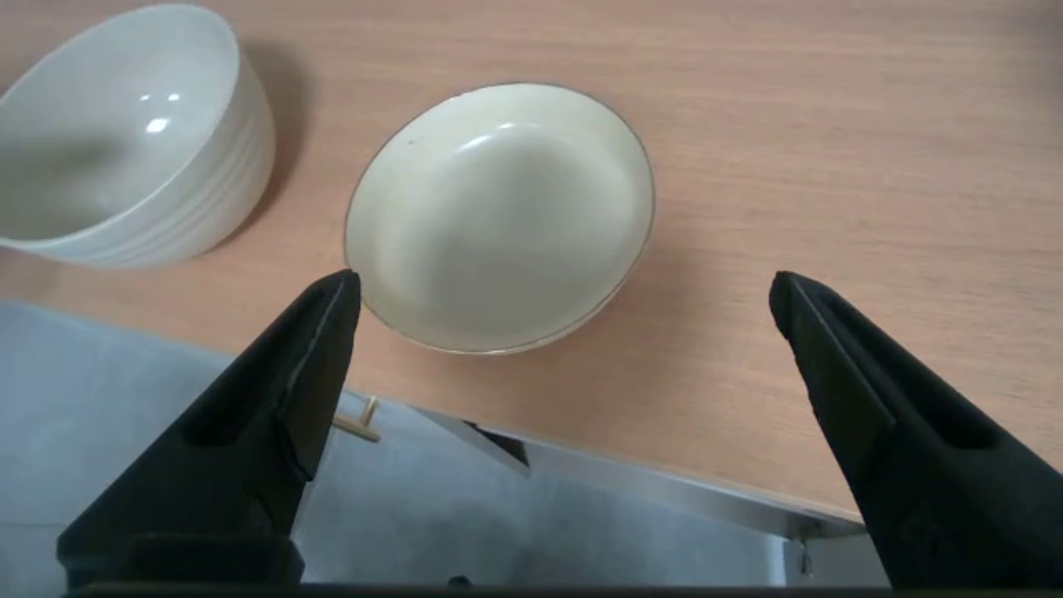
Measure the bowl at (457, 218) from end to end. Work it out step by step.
Actual size ≈ 14.2 cm
Endpoints: (347, 218), (651, 218)
Size in pixels = 651 − 347 = 304 px
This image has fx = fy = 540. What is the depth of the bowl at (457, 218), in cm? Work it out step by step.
Distance = focal length × actual size / size in pixels = 540 × 14.2 / 304 = 25.2 cm
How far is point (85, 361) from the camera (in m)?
0.627
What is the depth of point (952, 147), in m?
0.232
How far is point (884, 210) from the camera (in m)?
0.228
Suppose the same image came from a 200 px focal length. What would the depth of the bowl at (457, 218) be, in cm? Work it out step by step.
Distance = focal length × actual size / size in pixels = 200 × 14.2 / 304 = 9.3 cm
